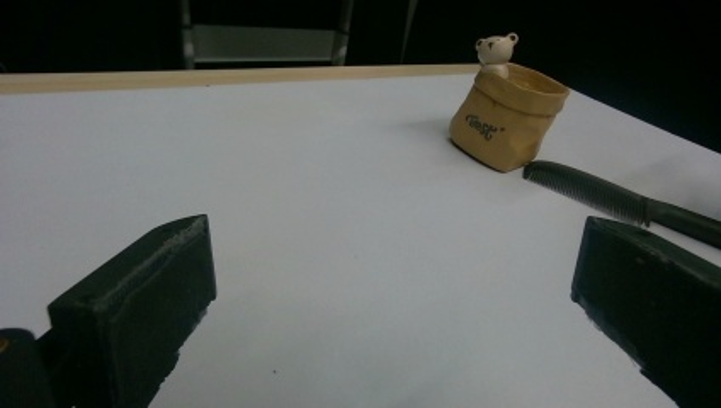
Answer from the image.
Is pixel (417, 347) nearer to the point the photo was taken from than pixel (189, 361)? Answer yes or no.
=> No
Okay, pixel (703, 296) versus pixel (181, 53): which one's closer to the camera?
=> Pixel (703, 296)
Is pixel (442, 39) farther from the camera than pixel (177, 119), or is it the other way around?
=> Pixel (442, 39)
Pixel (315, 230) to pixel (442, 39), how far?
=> Approximately 166.3 centimetres
